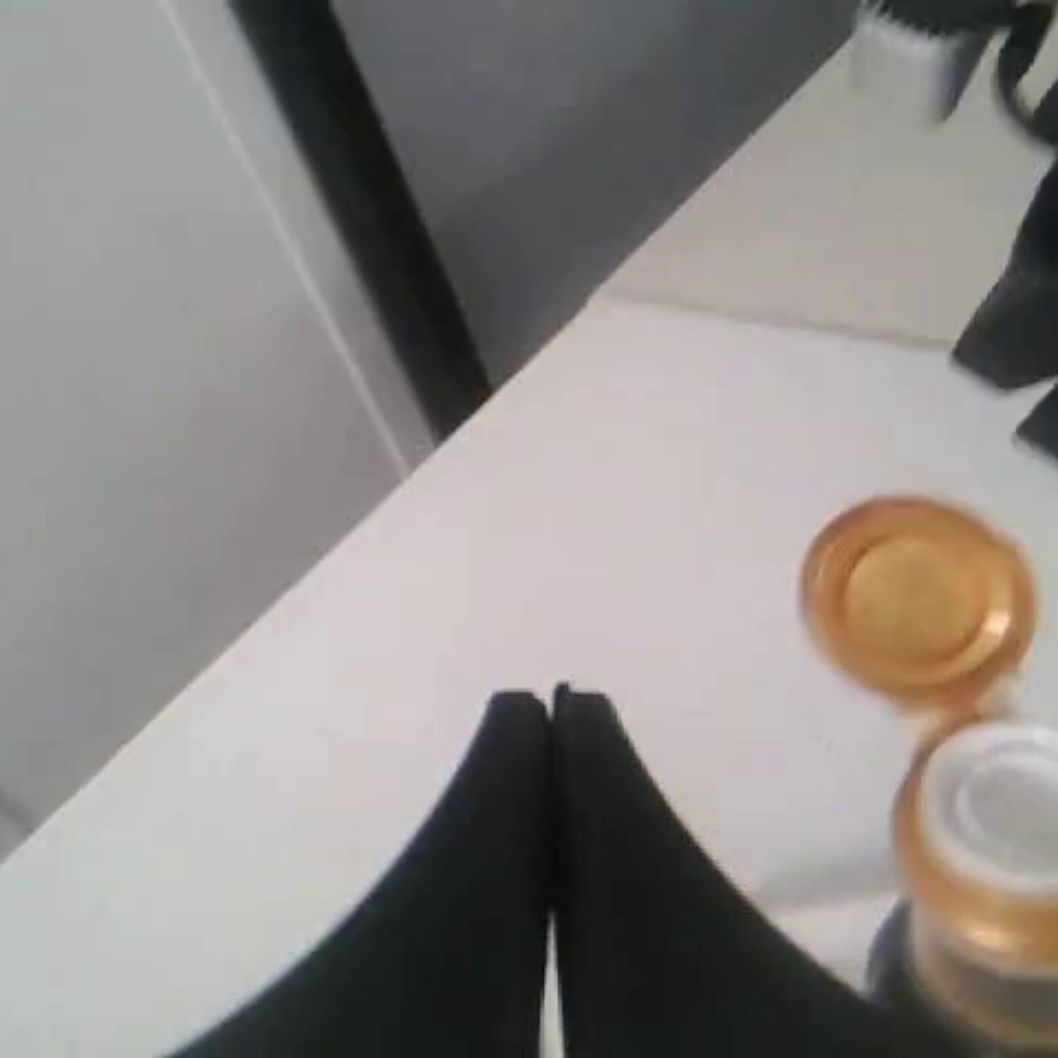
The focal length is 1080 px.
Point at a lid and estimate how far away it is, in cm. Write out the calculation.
Position in the image: (920, 596)
Opposite edges: (867, 686), (970, 514)
Size in pixels = √((970 − 867)² + (686 − 514)²) = 200 px
True size ≈ 3.7 cm
Distance = focal length × true size ÷ size in pixels = 1080 × 3.7 ÷ 200 = 20.0 cm
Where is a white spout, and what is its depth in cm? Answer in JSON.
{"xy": [1026, 796], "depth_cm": 19.3}
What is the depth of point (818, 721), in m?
0.473
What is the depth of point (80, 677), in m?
1.047
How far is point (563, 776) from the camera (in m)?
0.095
